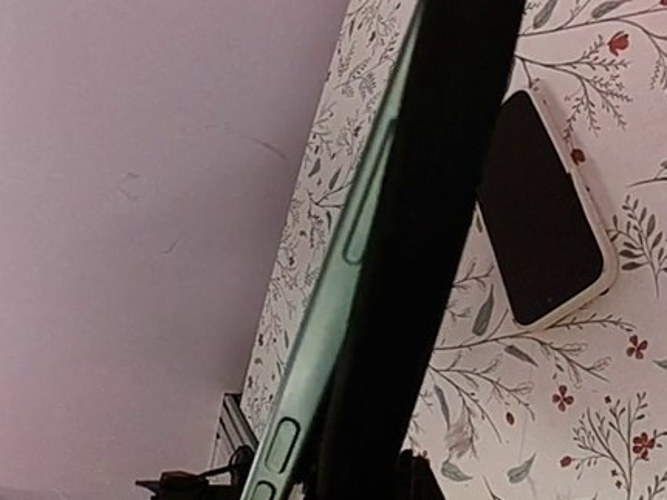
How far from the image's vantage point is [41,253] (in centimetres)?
62.2

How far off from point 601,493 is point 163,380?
63.7cm

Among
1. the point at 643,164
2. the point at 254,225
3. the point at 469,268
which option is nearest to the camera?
the point at 643,164

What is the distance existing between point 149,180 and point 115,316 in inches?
7.61

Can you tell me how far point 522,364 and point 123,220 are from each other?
0.54m

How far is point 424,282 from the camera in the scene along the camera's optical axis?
6.5cm

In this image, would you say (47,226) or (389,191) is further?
(47,226)

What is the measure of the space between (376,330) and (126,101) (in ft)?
2.13

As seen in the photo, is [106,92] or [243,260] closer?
[106,92]

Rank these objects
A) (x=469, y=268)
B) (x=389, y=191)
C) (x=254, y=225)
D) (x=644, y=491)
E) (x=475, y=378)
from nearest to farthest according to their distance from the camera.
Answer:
(x=389, y=191)
(x=644, y=491)
(x=475, y=378)
(x=469, y=268)
(x=254, y=225)

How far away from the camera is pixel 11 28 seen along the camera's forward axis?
0.54 m

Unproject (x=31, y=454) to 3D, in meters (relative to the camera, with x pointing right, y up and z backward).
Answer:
(-0.456, -0.313, -0.671)

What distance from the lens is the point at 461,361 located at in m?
0.35

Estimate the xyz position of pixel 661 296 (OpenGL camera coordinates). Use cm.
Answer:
(16.0, -2.6, -22.4)

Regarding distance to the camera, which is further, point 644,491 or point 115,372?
point 115,372

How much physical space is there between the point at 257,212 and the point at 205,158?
0.352 ft

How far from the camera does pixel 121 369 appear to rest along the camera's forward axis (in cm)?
70.3

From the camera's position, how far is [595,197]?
0.27m

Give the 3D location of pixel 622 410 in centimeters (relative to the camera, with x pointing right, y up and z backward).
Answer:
(14.4, -8.4, -23.1)

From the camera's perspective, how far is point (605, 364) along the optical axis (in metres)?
0.25

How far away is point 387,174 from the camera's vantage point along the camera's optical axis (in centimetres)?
6.1

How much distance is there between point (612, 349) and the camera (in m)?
0.24

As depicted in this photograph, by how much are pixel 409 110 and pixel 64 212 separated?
670 millimetres
